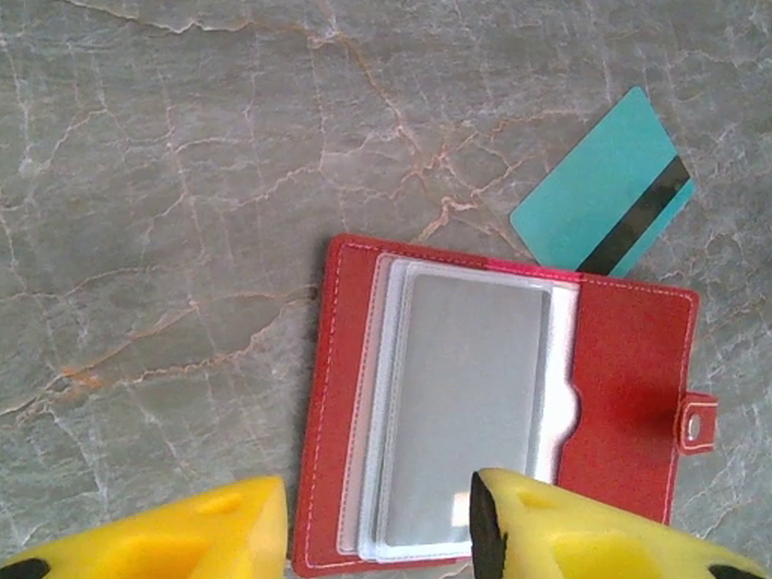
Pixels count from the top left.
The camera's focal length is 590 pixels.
Relative to the teal card @ (602, 191), is a leftward gripper move in the camera view a move away from or toward it?
Away from.
From the camera's view, which side of the gripper, left or right, is the same side the teal card @ (602, 191) is on?
Right.
